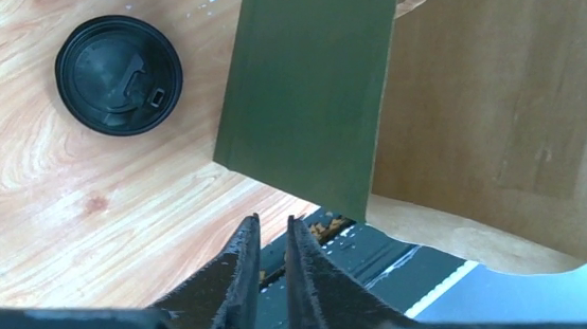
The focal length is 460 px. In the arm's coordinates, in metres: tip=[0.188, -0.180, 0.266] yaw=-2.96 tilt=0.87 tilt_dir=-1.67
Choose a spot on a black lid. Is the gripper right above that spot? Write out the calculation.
Black lid: pixel (118, 57)
Where the gripper would land: (180, 171)
Offset right in the picture ≈ -0.050 m
Offset up in the picture ≈ 0.091 m
Picture right, in the arm's axes = (cos(yaw), sin(yaw)) = (cos(-2.96), sin(-2.96)) = (-0.984, -0.181)
Picture up, in the arm's axes = (-sin(yaw), cos(yaw)) = (0.181, -0.984)
Move = offset right · picture right + offset up · picture up = -0.050 · (-0.984, -0.181) + 0.091 · (0.181, -0.984) = (0.066, -0.080) m
New position = tip + move = (0.188, -0.180) + (0.066, -0.080) = (0.254, -0.260) m
Distance to move = √(0.066² + (-0.080)²) = 0.104 m
Lined up (within 0.02 m)? 0.104 ≥ 0.02, so no
